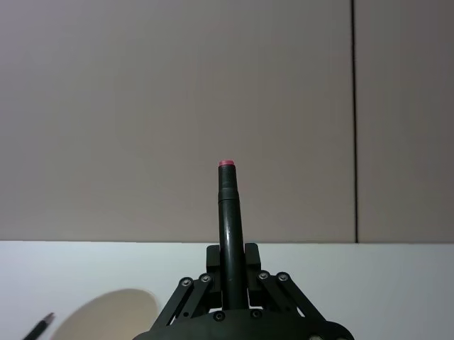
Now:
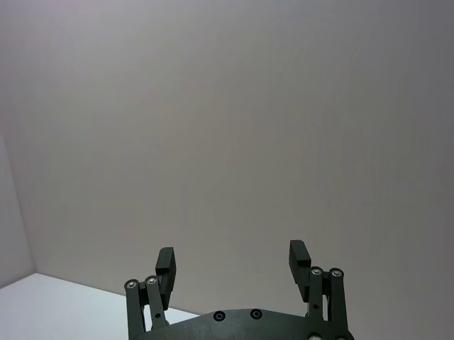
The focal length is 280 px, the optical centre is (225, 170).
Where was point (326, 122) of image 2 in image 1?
[212, 42]
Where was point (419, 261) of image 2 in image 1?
[293, 157]
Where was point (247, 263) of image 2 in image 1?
[162, 184]
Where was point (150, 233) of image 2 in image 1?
[66, 173]
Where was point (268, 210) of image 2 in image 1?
[173, 133]
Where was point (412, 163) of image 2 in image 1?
[282, 76]
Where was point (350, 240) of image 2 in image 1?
[243, 149]
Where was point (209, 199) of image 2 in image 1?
[117, 130]
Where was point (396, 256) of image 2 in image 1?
[278, 156]
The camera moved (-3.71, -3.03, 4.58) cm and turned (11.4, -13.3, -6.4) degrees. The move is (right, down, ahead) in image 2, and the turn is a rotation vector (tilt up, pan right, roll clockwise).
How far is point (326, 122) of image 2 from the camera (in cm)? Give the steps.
In image 1: (212, 42)
Lens distortion: small
With the camera's turn undone = (212, 42) rotated by (-11.4, 13.3, 6.4) degrees = (287, 106)
Shift in x = 287 - 326 = -39 px
Pixels from centre = 287 - 225 = 62 px
Depth = (focal length * move right - pixels from centre * move ahead) / shift = (280 * (-3.71) - 62 * 4.58) / (-39) = (-1038.8 - 283.96) / (-39) = -1322.76 / (-39) = 33.9 cm
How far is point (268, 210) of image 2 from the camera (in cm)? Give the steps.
In image 1: (173, 133)
Lens distortion: small
With the camera's turn undone = (173, 133) rotated by (-11.4, 13.3, 6.4) degrees = (240, 187)
Shift in x = 240 - 268 = -28 px
Pixels from centre = 240 - 225 = 15 px
Depth = (focal length * move right - pixels from centre * move ahead) / shift = (280 * (-3.71) - 15 * 4.58) / (-28) = (-1038.8 - 68.7) / (-28) = -1107.5 / (-28) = 39.6 cm
